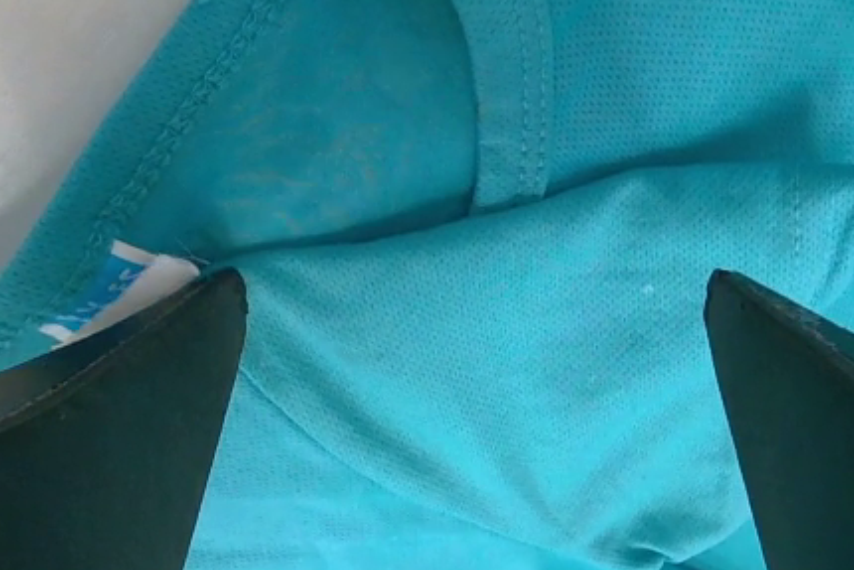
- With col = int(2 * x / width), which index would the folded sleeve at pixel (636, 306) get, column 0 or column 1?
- column 1
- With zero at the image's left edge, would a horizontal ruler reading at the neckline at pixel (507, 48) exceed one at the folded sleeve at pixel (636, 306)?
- no
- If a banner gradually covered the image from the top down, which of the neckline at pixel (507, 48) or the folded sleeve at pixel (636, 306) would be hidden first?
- the neckline
